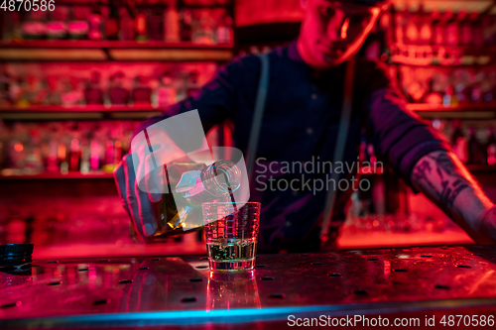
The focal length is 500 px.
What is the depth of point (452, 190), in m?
0.882
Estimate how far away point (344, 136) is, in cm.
119.3
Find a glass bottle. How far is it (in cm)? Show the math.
Position in the image: (193, 193)
Edge pixels: (155, 234), (231, 162)
Size in pixels = √((231 − 155)² + (234 − 162)²) = 105 px
True size ≈ 16.3 cm
Depth = focal length × true size / size in pixels = 500 × 16.3 / 105 = 77.6 cm
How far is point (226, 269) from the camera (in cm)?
72.1
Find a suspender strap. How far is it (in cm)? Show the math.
Position in the image: (340, 147)
Edge pixels: (322, 246), (352, 59)
Size in pixels = √((352 − 322)² + (246 − 59)²) = 189 px
True size ≈ 45.4 cm
Depth = focal length × true size / size in pixels = 500 × 45.4 / 189 = 120.1 cm
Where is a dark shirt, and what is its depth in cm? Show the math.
Position in the image: (309, 134)
Edge pixels: (145, 122), (448, 149)
Size in pixels = √((448 − 145)² + (149 − 122)²) = 304 px
True size ≈ 74.0 cm
Depth = focal length × true size / size in pixels = 500 × 74.0 / 304 = 121.7 cm
